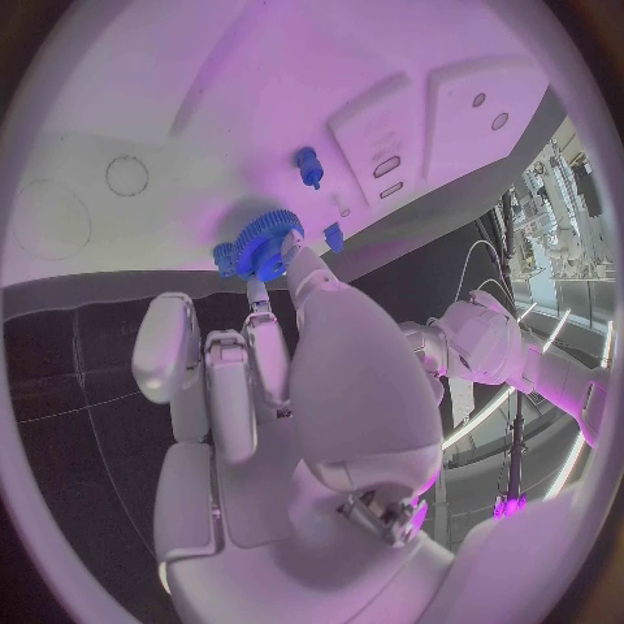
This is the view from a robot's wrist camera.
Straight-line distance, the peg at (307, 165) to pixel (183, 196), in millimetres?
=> ~78 millimetres
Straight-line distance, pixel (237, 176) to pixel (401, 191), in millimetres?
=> ~160 millimetres
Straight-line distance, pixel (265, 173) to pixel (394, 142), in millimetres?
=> ~90 millimetres
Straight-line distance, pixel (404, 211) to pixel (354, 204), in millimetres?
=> ~109 millimetres
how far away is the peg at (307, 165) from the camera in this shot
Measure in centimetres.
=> ~9.2 centimetres
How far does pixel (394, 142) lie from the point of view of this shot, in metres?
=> ~0.089 metres
